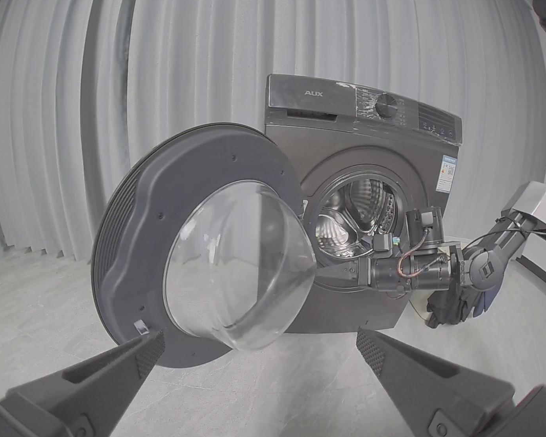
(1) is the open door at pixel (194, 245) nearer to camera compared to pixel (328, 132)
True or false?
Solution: True
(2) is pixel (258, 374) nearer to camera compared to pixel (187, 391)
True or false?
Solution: False
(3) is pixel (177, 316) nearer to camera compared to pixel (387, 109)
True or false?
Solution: True
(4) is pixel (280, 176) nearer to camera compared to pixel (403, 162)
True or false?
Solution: True
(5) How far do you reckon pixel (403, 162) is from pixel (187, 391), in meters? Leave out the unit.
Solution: 0.922
